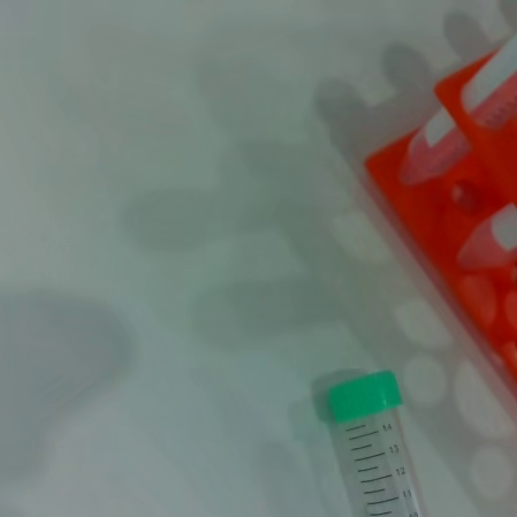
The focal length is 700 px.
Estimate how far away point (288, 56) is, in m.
0.245
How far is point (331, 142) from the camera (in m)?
0.240
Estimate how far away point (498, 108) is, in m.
0.191
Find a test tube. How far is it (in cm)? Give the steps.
Pixel: (367, 432)
Edges: (343, 474), (409, 461)
Apparent size = sqrt((409 - 343)^2 + (474 - 461)^2) = 67 px
Actual size: about 1.9 cm
Depth = focal length * actual size / apparent size = 700 * 1.9 / 67 = 19.9 cm
